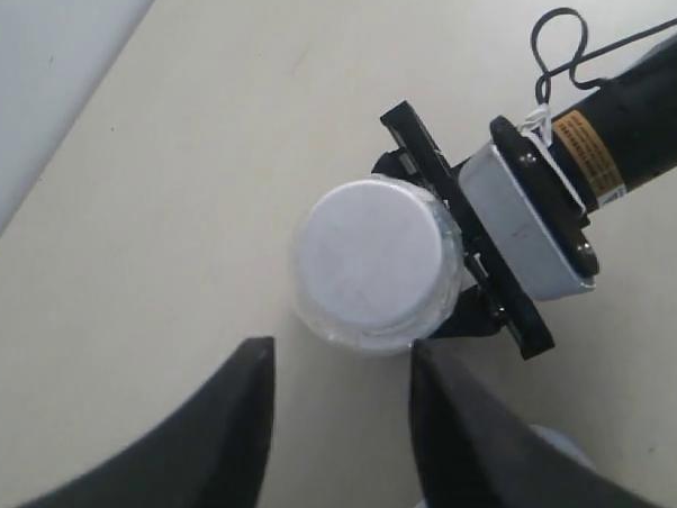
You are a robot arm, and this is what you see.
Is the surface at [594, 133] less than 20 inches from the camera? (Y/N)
Y

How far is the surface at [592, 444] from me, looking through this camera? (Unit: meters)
0.334 meters

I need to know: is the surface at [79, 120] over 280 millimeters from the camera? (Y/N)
Y

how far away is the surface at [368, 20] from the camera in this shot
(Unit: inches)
17.2 inches

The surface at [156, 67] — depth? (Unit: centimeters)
44.1 centimeters

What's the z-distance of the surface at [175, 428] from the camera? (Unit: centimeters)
8.2 centimeters

